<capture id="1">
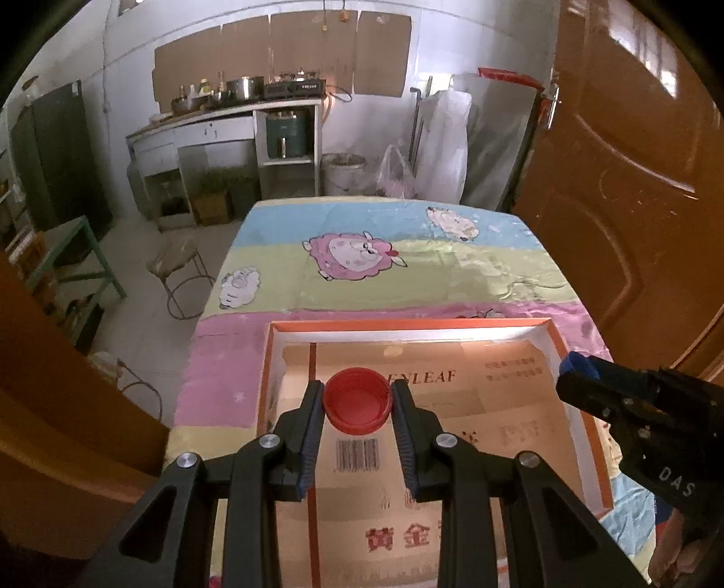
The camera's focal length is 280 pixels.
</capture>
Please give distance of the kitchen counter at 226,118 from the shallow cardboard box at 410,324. approx 59.2 inches
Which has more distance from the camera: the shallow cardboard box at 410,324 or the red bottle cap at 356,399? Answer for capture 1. the shallow cardboard box
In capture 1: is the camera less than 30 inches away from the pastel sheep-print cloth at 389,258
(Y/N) Y
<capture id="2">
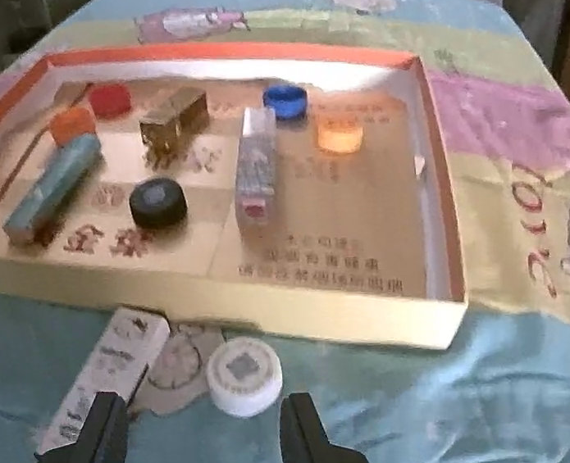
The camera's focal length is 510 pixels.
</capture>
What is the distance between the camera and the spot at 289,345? Its depth is about 8.2 inches.
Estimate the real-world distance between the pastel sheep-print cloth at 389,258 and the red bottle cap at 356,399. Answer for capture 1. Around 10.5 inches.
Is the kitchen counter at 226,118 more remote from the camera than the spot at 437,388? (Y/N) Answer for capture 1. Y
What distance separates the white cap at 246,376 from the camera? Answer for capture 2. Depth: 7.3 inches.
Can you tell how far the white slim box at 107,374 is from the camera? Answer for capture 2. It's about 7.4 inches away.
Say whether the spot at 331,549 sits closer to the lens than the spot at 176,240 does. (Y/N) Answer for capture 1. Y
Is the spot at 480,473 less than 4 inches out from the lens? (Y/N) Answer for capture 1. Y
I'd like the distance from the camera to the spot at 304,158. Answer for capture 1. The spot at 304,158 sits about 53.8 inches away.
